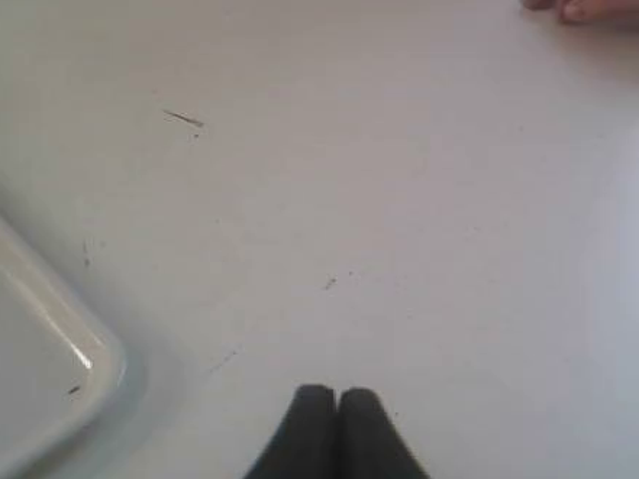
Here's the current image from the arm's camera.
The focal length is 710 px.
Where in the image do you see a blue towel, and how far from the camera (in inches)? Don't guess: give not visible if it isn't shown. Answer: not visible
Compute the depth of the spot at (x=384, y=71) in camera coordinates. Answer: 17.7in.
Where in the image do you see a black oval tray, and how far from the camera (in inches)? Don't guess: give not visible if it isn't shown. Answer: not visible
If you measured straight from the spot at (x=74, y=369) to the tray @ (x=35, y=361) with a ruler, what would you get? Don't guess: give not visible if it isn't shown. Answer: 0.8in.
